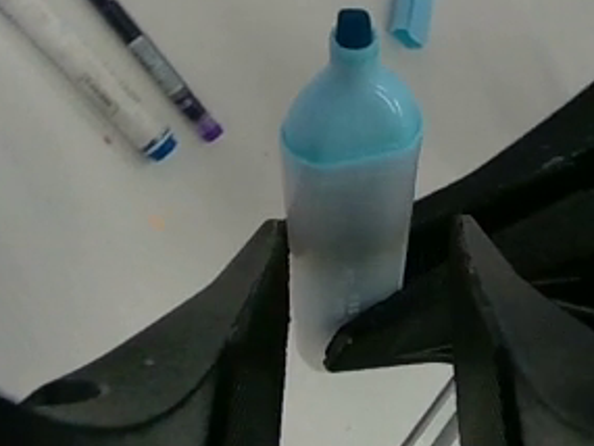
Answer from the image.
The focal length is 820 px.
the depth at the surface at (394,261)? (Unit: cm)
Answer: About 16.0 cm.
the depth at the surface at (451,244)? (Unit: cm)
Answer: About 15.1 cm.
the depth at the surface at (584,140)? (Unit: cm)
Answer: About 17.2 cm.
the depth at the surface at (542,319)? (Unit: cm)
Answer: About 10.3 cm.
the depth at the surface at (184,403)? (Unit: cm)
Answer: About 7.8 cm.
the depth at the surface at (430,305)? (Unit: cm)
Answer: About 17.0 cm.
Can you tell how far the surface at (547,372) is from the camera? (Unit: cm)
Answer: About 8.7 cm.
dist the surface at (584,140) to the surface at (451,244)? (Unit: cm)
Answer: About 4.5 cm.
